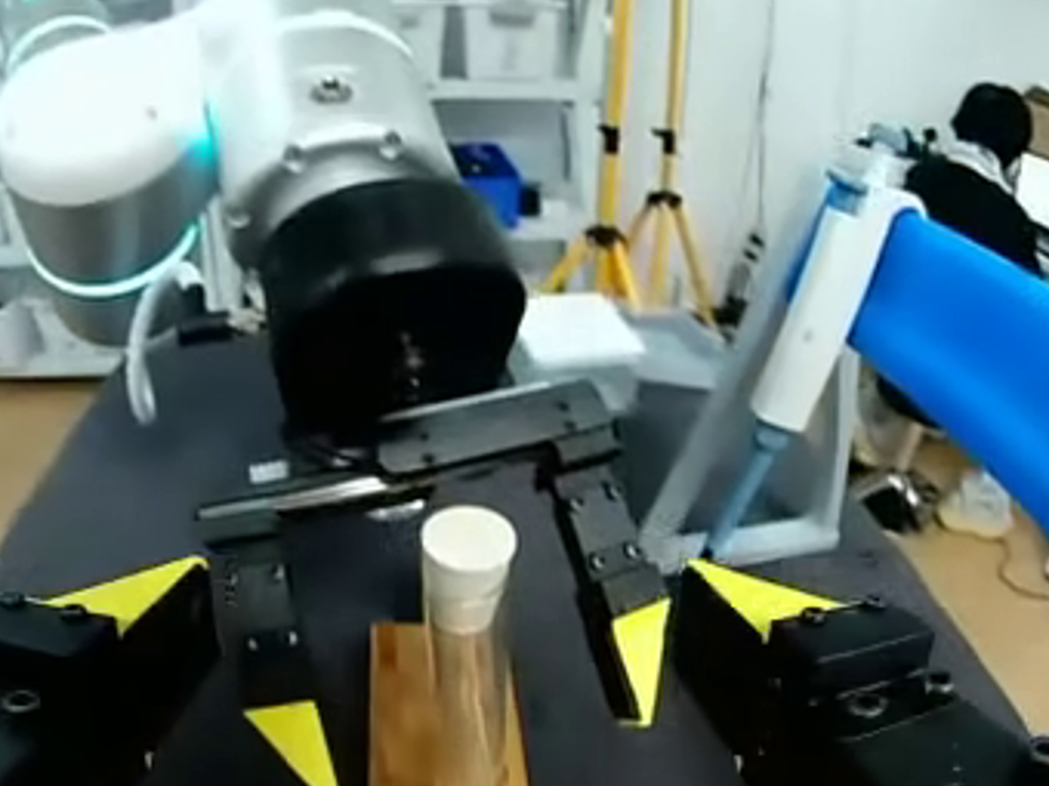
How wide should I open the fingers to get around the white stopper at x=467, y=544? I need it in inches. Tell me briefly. Best guess: 0.7 inches.
